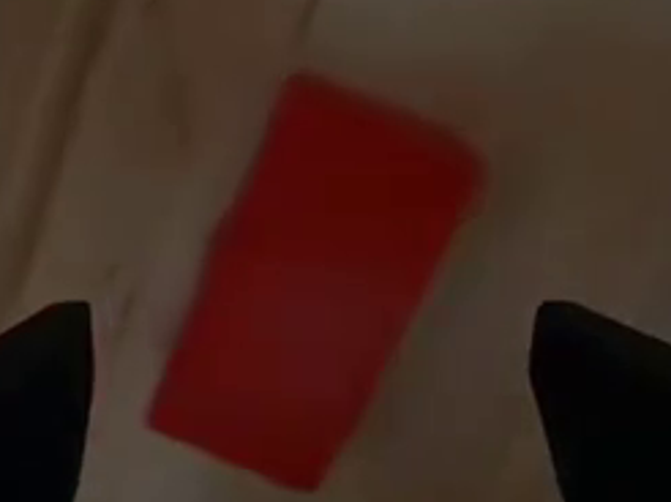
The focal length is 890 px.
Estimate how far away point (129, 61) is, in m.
0.14
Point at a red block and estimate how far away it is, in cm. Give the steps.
Pixel: (317, 274)
Edge pixels: (214, 240), (406, 326)
Size in the image = √((406 - 214)² + (326 - 240)²) = 210 px
Real size ≈ 3.2 cm
Depth = focal length × real size / size in the image = 890 × 3.2 / 210 = 13.6 cm
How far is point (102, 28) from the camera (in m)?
0.14
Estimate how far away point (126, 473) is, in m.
0.16
